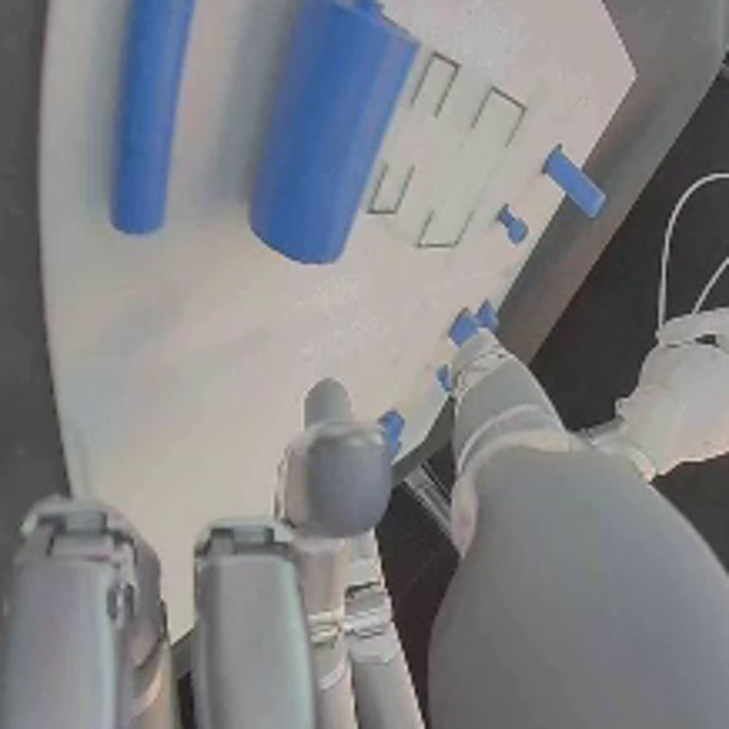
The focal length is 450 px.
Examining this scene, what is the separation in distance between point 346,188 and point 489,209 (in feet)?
0.555

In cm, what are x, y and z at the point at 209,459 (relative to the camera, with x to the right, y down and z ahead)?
(-7.6, 3.4, 21.2)

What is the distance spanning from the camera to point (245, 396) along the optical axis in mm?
208

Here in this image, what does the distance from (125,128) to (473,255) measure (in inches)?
9.72

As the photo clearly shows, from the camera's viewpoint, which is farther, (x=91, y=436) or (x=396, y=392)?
(x=396, y=392)

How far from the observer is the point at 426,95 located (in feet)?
0.531

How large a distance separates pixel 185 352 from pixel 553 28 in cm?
21.3

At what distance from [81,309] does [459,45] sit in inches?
6.13

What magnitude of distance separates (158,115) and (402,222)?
12.3 centimetres

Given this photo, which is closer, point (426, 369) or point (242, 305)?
point (242, 305)

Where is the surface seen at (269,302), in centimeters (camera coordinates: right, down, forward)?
(-3.9, -2.1, 18.6)

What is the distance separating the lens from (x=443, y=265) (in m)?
0.280

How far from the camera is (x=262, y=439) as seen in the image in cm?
23.8

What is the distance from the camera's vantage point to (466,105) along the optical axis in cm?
17.6

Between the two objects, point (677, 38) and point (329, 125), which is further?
point (677, 38)

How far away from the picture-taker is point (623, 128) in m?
0.385

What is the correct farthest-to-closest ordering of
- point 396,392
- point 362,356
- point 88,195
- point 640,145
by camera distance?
point 640,145 > point 396,392 > point 362,356 > point 88,195

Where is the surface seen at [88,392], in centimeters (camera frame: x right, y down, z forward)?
(-9.2, 0.3, 13.8)

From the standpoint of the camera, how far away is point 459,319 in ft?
1.119

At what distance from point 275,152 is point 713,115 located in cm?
81.1

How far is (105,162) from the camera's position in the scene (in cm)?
10.6

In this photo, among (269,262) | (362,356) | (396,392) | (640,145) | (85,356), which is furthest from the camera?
(640,145)

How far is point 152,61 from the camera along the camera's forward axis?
0.276 ft
